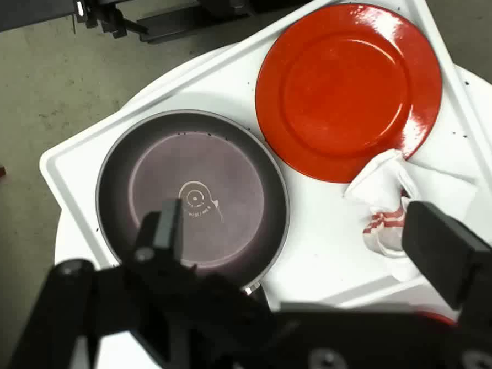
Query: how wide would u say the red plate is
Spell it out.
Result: Twenty-five centimetres
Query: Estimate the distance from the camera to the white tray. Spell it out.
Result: Sixty-seven centimetres
